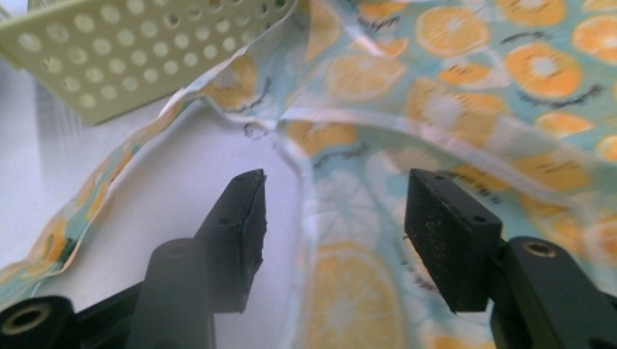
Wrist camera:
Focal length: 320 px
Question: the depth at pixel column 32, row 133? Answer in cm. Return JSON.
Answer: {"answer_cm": 22.8}

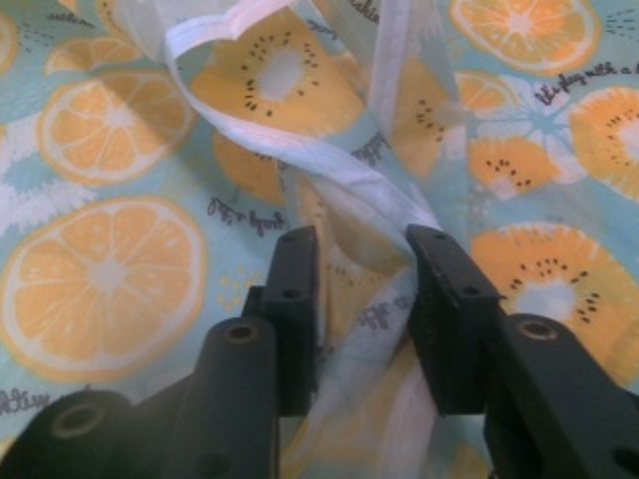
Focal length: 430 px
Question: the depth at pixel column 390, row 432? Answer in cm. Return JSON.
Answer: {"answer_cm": 7.8}

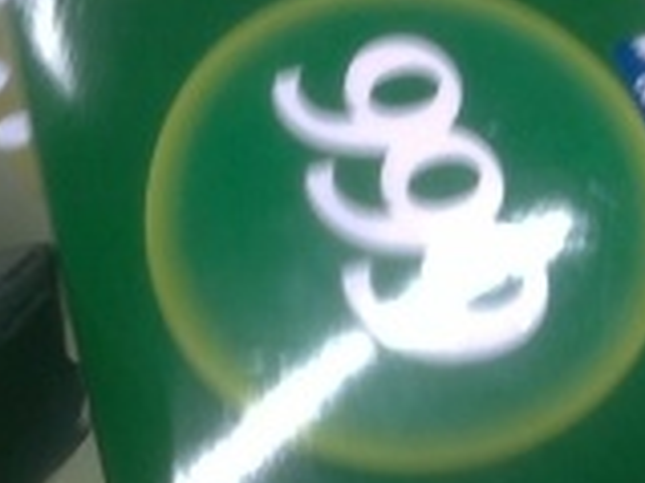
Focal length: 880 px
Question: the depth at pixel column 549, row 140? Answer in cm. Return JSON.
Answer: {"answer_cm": 9.1}

